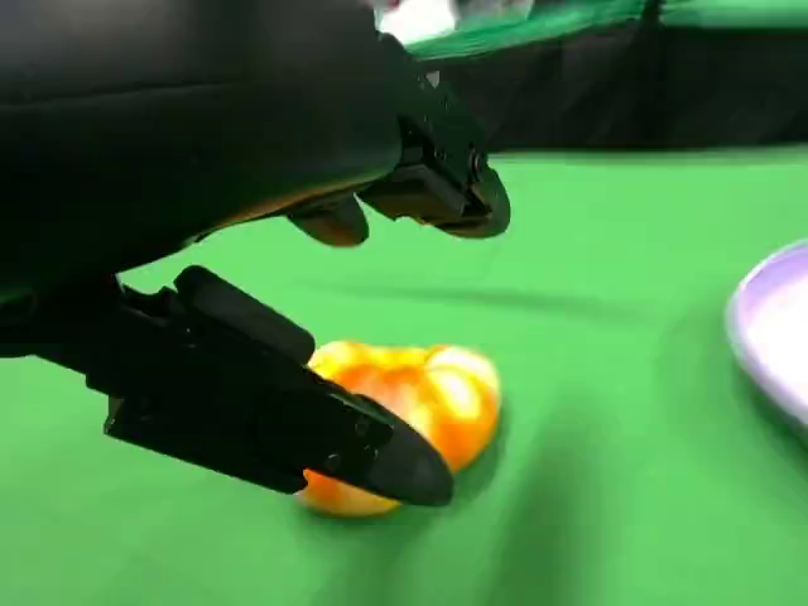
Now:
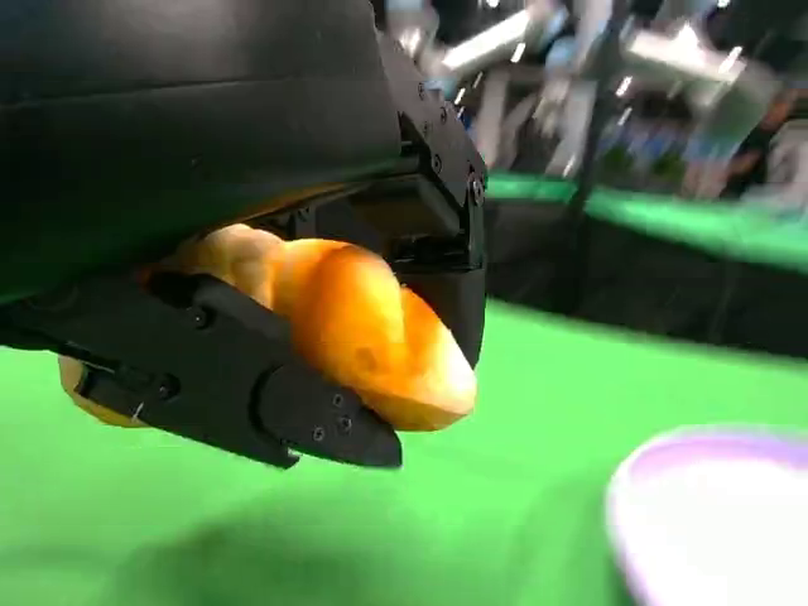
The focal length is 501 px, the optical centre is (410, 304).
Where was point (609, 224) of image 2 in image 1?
[695, 27]
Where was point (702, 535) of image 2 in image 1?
out of view
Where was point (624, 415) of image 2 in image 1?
[734, 240]
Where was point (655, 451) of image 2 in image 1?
[769, 268]
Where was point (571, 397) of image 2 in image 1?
[679, 233]
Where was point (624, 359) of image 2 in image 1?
[727, 181]
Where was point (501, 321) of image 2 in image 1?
[594, 173]
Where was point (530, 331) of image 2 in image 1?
[625, 176]
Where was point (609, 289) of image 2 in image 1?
[700, 103]
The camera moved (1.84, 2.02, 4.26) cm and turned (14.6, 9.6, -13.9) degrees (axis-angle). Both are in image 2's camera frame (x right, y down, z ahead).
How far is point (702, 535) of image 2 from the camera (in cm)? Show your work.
Match in image 1: out of view, so can't triangulate
Depth by eye ≈ 20.3 cm
